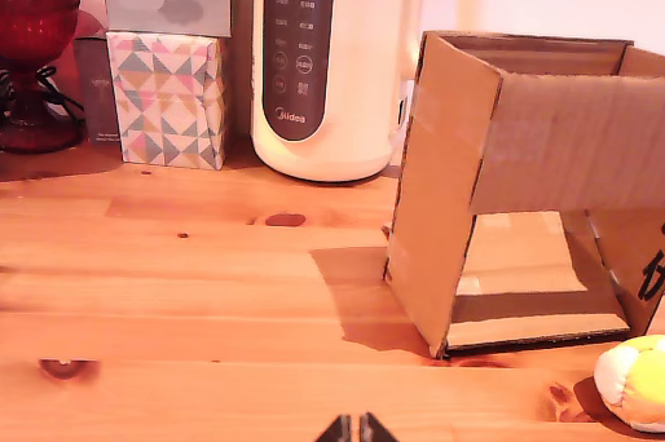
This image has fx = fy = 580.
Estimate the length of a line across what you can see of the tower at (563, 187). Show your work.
Real span ≈ 20.1 cm
Opposite edges: (537, 346), (589, 39)
Span in pixels = √((589 - 537)² + (346 - 39)²) = 311 px
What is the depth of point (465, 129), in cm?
30.6
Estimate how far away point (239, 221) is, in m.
0.516
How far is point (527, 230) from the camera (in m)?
0.419
